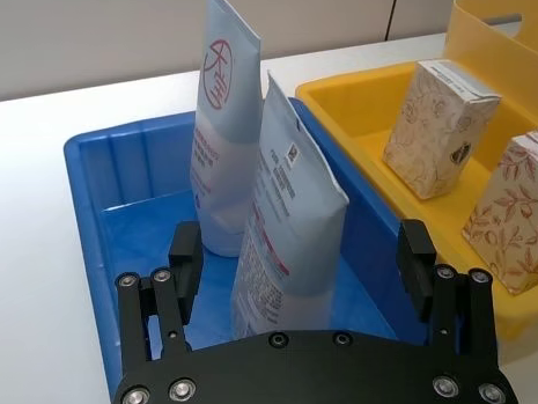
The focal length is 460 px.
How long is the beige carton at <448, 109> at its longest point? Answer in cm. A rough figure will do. 10 cm or so.
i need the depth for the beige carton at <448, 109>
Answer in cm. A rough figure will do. Somewhere near 34 cm.
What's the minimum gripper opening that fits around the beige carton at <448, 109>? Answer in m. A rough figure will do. 0.07 m
